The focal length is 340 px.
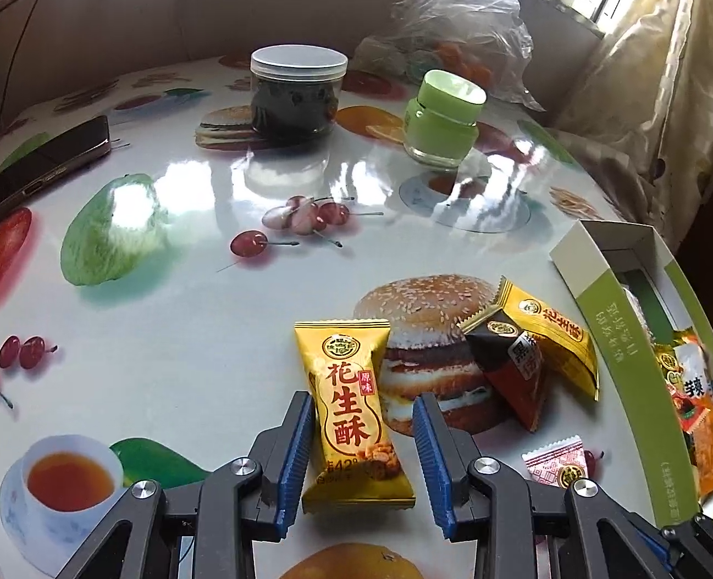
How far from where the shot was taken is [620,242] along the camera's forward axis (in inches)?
8.79

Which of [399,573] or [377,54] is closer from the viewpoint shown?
[399,573]

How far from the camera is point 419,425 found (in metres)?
0.10

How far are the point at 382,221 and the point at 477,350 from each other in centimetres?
9.5

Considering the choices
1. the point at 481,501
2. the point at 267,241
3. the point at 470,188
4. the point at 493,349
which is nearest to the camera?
the point at 481,501

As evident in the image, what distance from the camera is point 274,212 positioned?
0.18 metres

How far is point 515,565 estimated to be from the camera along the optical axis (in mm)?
40

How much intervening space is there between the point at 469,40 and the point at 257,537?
1.492 ft

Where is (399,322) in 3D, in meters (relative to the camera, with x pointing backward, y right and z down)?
(-0.155, 0.020, 0.015)

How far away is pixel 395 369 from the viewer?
0.14 meters

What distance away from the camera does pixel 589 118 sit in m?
0.51

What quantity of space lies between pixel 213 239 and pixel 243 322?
0.05 m

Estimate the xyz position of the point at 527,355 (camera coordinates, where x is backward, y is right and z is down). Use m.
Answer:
(-0.129, 0.073, 0.027)

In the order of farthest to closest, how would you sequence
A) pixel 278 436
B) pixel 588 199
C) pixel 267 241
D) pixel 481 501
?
pixel 588 199
pixel 267 241
pixel 278 436
pixel 481 501

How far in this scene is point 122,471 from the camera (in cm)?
9.3

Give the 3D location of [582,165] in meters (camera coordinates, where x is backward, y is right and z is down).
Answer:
(-0.489, 0.411, -0.238)

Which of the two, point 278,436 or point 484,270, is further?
point 484,270

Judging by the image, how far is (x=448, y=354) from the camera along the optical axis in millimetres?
150

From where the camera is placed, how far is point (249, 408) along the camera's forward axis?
120 millimetres

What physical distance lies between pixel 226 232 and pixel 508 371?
0.15 m

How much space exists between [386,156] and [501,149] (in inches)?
5.47

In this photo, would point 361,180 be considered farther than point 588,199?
No

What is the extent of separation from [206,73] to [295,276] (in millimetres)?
310
